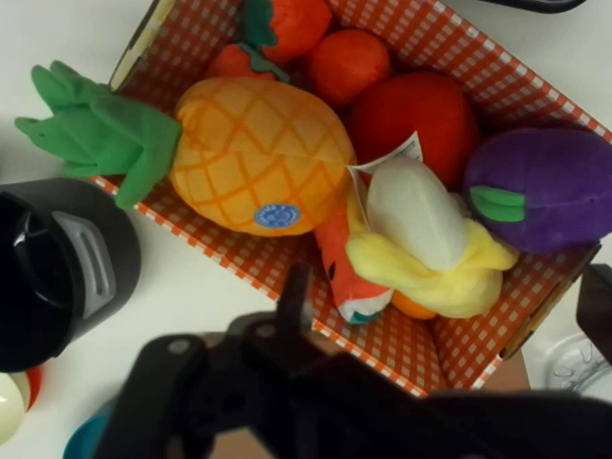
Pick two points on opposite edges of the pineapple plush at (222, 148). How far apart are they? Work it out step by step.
True size ≈ 14.3 cm
Opposite edges: (52, 113), (349, 175)
Size in the image = sqrt((349 - 52)^2 + (175 - 113)^2) = 303 px
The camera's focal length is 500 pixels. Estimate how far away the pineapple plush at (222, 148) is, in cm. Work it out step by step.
Depth = focal length * true size / size in the image = 500 * 14.3 / 303 = 23.6 cm
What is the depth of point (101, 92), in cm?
23.5
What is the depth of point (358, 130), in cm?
29.3
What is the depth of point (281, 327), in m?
0.118
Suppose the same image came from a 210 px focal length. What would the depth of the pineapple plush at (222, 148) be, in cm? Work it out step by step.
Depth = focal length * true size / size in the image = 210 * 14.3 / 303 = 9.9 cm
